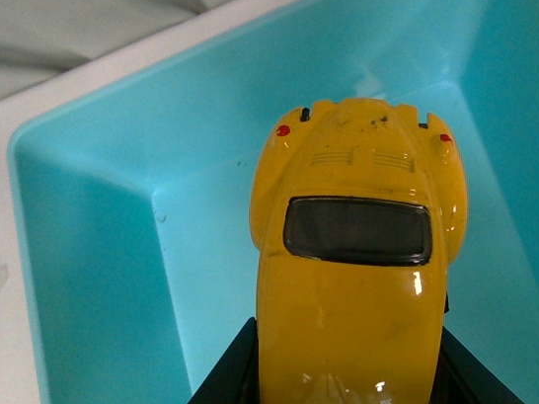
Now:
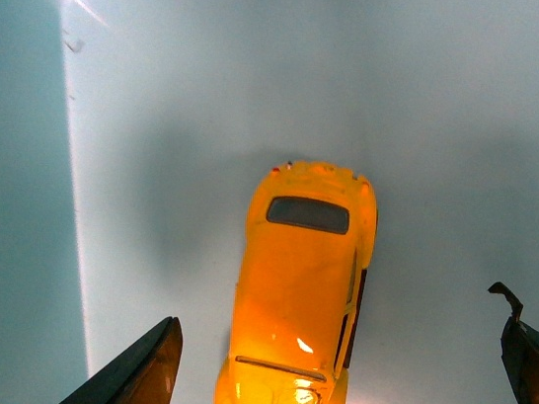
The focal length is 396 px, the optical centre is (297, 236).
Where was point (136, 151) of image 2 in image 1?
[214, 271]
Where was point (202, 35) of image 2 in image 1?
[239, 196]
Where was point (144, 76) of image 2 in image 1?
[211, 226]
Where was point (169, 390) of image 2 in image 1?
on the gripper
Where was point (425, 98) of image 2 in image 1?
hidden
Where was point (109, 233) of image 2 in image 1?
[206, 324]
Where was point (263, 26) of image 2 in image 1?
hidden
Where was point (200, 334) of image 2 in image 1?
hidden
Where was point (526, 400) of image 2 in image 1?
on the gripper
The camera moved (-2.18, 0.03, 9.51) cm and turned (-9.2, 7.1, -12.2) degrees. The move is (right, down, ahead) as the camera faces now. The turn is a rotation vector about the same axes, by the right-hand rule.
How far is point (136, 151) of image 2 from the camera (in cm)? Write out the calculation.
Match in image 1: (214, 271)
Lens distortion: small
Without the rotation = (214, 271) rotated by (9.2, -7.1, 12.2) degrees = (162, 183)
Parallax in y = 183 - 151 = 32 px
Pixels from centre = 183 - 236 = -53 px
Depth = (focal length * move down - pixels from centre * move ahead) / parallax = (396 * 0.03 - (-53) * 9.51) / 32 = (11.88 - (-504.03)) / 32 = 515.91 / 32 = 16.1 cm
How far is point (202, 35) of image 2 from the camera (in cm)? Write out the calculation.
Match in image 1: (239, 196)
Lens distortion: small
Without the rotation = (239, 196) rotated by (9.2, -7.1, 12.2) degrees = (203, 111)
Parallax in y = 111 - 35 = 76 px
Pixels from centre = 111 - 236 = -125 px
Depth = (focal length * move down - pixels from centre * move ahead) / parallax = (396 * 0.03 - (-125) * 9.51) / 76 = (11.88 - (-1188.75)) / 76 = 1200.63 / 76 = 15.8 cm
